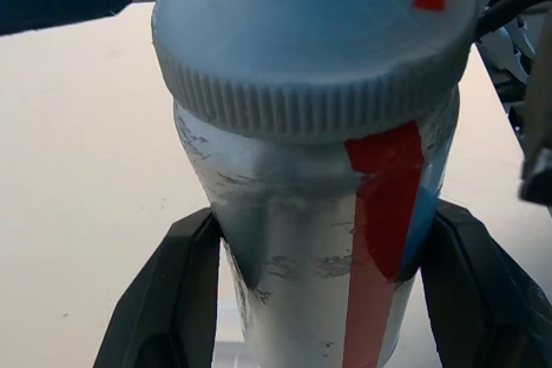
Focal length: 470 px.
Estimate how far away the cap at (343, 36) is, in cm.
7.8
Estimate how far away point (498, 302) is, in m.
0.086
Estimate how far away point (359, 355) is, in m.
0.131
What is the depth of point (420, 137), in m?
0.080
